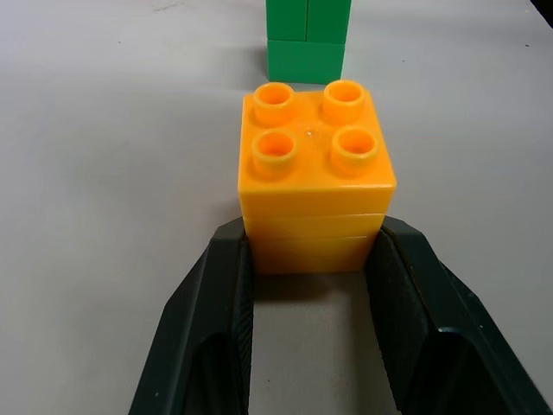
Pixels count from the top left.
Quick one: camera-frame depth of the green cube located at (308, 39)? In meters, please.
About 0.141 m
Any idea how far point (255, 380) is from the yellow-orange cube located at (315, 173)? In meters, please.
About 0.053 m
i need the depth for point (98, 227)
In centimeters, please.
About 11.3 cm
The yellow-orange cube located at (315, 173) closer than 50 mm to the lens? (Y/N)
N
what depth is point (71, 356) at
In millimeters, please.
About 90 mm
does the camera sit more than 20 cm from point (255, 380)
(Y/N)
N
